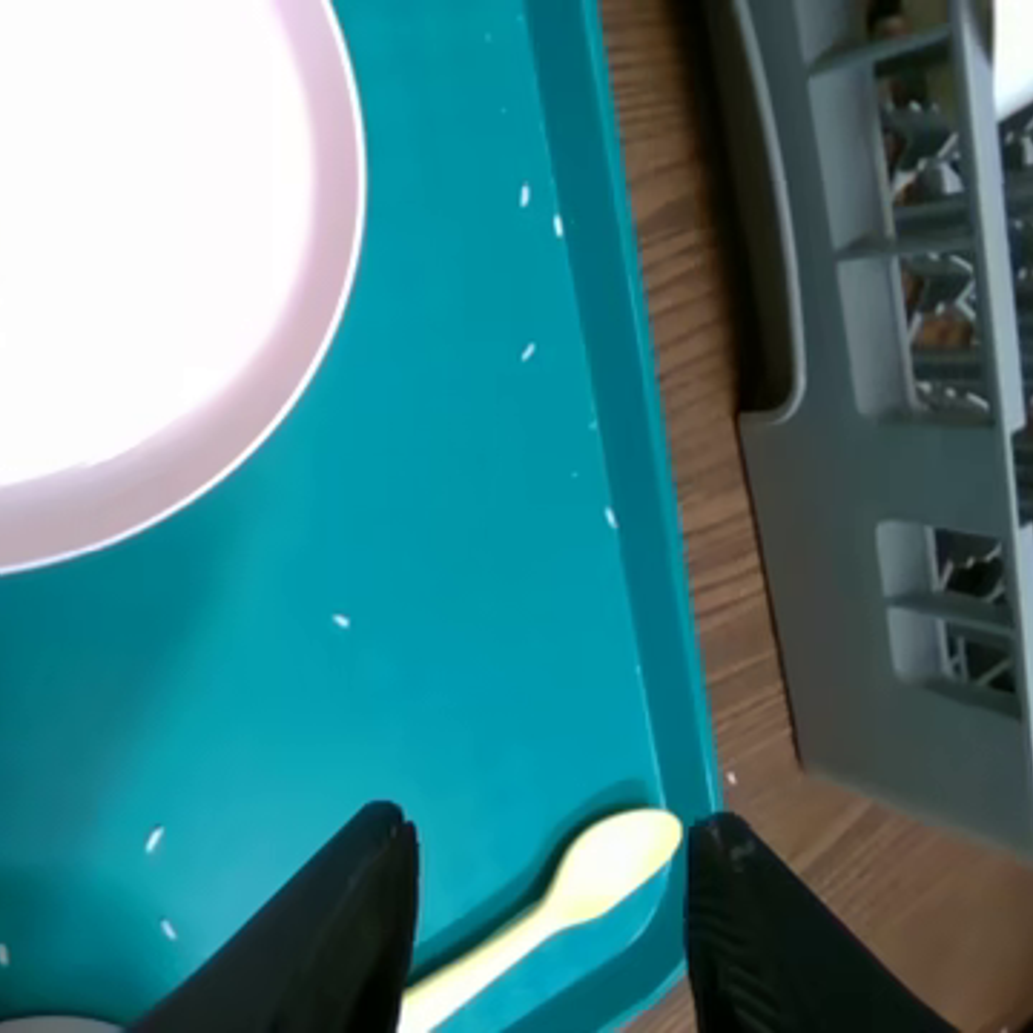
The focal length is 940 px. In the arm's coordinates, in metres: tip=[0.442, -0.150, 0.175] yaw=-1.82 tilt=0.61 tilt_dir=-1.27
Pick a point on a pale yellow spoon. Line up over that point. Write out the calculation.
Pale yellow spoon: at (624, 847)
Spot straight below the gripper: (204, 557)
Gap right in the picture ≈ 0.132 m
Gap up in the picture ≈ -0.114 m
Picture right, in the arm's axes = (cos(yaw), sin(yaw)) = (cos(-1.82), sin(-1.82)) = (-0.247, -0.969)
Picture up, in the arm's axes = (-sin(yaw), cos(yaw)) = (0.969, -0.247)
Move = gap right × picture right + gap up × picture up = 0.132 × (-0.247, -0.969) + (-0.114) × (0.969, -0.247) = (-0.143, -0.100) m
Goal = tip + move = (0.442, -0.150) + (-0.143, -0.100) = (0.299, -0.250) m
Distance to move = √((-0.143)² + (-0.100)²) = 0.174 m
Lined up to begin with (within 0.02 m)? 0.174 ≥ 0.02, so no
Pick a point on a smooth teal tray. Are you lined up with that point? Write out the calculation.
Smooth teal tray: at (133, 690)
Spot straight below the gripper: (204, 557)
Gap right in the picture ≈ -0.019 m
Gap up in the picture ≈ -0.034 m
Picture right, in the arm's axes = (cos(yaw), sin(yaw)) = (cos(-1.82), sin(-1.82)) = (-0.247, -0.969)
Picture up, in the arm's axes = (-sin(yaw), cos(yaw)) = (0.969, -0.247)
Move = gap right × picture right + gap up × picture up = -0.019 × (-0.247, -0.969) + (-0.034) × (0.969, -0.247) = (-0.028, 0.027) m
Goal = tip + move = (0.442, -0.150) + (-0.028, 0.027) = (0.414, -0.123) m
Distance to move = √((-0.028)² + 0.027²) = 0.039 m
Lined up (within 0.02 m)? 0.039 ≥ 0.02, so no
